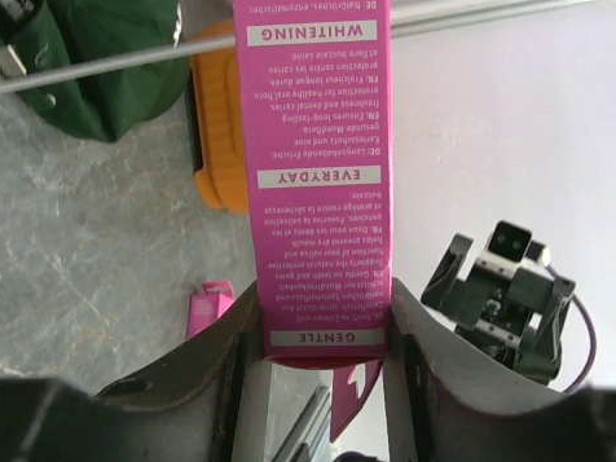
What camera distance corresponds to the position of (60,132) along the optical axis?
0.42m

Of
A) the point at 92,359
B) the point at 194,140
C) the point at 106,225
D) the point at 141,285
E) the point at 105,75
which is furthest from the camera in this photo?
the point at 194,140

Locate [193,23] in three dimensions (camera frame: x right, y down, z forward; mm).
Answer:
(-149, -270, 660)

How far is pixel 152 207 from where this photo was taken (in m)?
0.54

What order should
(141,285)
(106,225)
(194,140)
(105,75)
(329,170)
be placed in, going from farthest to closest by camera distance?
(194,140)
(141,285)
(106,225)
(105,75)
(329,170)

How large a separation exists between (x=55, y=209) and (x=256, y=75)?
354 millimetres

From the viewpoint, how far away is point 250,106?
10.9 cm

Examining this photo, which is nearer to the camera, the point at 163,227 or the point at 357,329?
the point at 357,329

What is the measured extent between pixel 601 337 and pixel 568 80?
1.622ft

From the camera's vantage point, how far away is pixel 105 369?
0.08 metres

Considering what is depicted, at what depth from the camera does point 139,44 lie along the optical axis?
1.347ft

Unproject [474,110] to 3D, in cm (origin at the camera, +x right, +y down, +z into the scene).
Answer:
(32.3, -23.4, 96.5)

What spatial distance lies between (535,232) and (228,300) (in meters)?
0.96

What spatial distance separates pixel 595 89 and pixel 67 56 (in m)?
0.90

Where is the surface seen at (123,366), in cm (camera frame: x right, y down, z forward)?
(-3.0, 2.2, 8.4)

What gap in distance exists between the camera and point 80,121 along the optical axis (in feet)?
1.29

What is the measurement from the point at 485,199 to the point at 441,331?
0.94 meters

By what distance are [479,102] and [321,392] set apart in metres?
0.67

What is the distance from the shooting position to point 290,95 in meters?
0.11

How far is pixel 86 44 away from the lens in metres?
0.38

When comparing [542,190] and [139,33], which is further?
[542,190]

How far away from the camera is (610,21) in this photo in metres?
0.88

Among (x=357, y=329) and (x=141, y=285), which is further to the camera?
(x=141, y=285)
